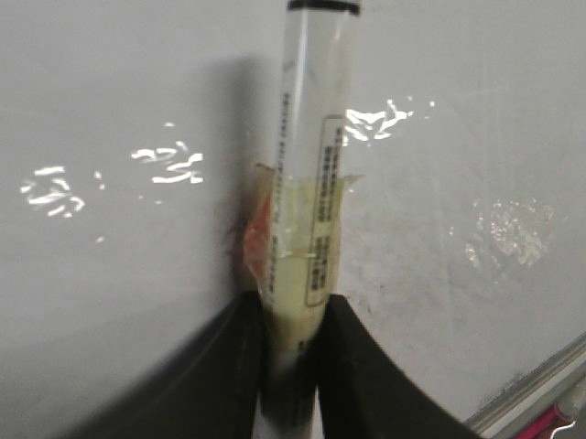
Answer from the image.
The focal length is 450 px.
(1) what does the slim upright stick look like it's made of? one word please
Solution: plastic
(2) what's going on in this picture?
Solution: a slim, pale pen-like stick with a black band and small printed markings is held upright by dark gripper fingers, over a shiny greyish-white surface with something reddish behind it.
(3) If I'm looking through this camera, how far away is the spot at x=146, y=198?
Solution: roughly 9.8 centimeters
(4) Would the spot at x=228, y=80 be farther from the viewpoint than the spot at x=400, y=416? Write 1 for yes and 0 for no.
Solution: 1
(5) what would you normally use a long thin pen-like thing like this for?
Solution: probably writing or drawing
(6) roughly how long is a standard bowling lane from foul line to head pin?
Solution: about 60 feet
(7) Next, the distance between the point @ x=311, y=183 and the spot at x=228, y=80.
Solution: roughly 3.3 centimeters
